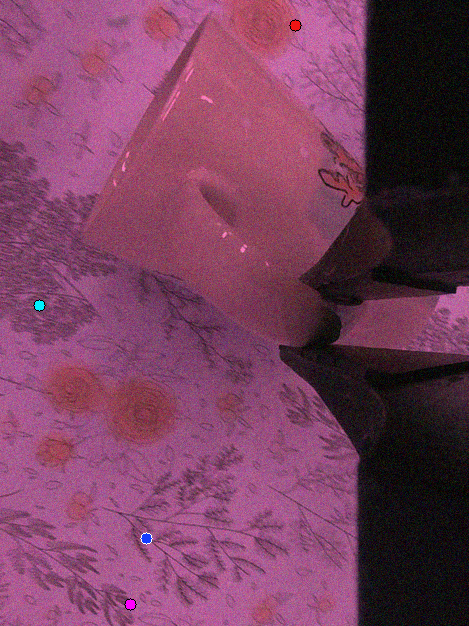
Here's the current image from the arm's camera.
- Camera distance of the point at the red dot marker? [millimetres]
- Close to 244 mm.
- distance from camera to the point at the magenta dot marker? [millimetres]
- Close to 258 mm.
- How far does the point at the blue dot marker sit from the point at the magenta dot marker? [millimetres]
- It's about 44 mm.
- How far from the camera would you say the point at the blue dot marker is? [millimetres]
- Close to 256 mm.
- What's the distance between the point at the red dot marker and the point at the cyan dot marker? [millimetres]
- Close to 220 mm.
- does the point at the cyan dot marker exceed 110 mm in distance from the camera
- Yes
